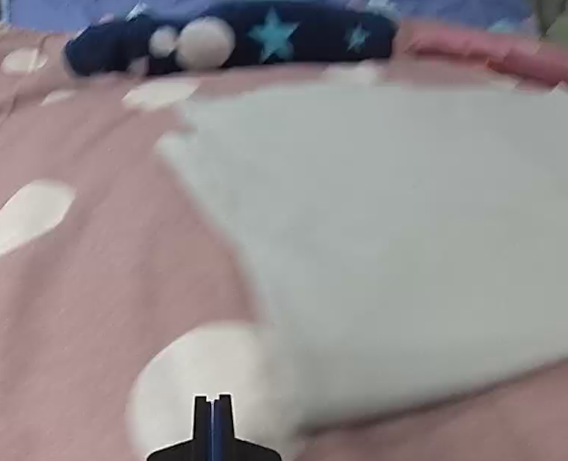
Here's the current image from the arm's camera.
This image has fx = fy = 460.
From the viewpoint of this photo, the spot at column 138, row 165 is 288 mm away.
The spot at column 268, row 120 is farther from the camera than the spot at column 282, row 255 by 121 mm.
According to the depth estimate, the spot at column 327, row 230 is 233 mm from the camera.
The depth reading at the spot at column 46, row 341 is 177 mm.
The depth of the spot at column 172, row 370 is 168 mm.
